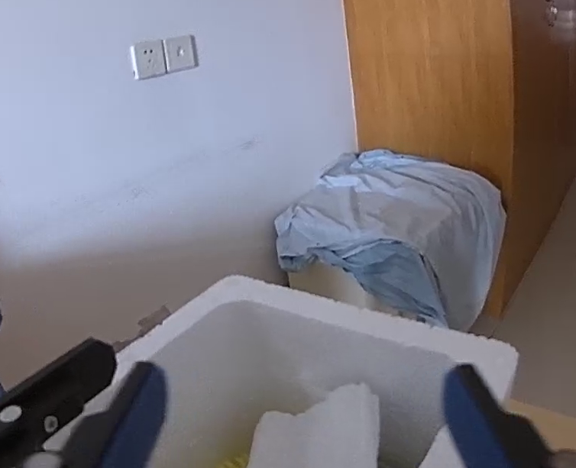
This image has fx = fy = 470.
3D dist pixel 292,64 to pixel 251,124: 0.25 meters
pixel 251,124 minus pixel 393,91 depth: -0.22 meters
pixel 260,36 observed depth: 1.25 meters
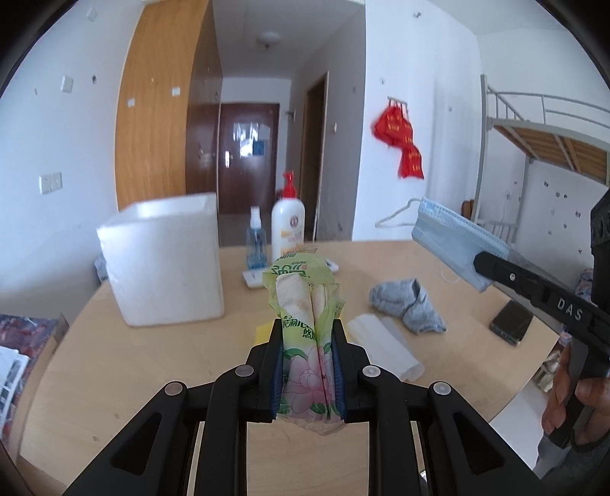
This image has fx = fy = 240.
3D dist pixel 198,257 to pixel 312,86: 3.08 meters
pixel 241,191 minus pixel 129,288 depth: 3.64 meters
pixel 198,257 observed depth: 0.28 meters
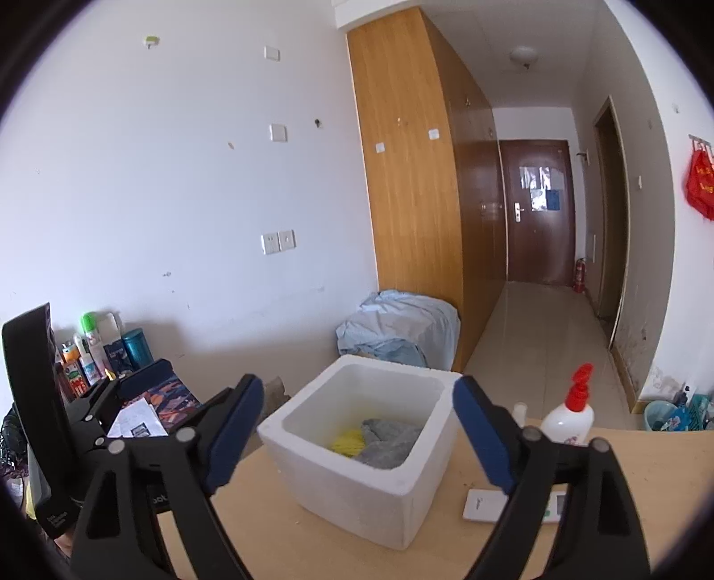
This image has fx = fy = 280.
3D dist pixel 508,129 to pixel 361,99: 2.69 meters
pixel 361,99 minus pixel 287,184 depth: 0.27 meters
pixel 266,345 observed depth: 1.17 meters
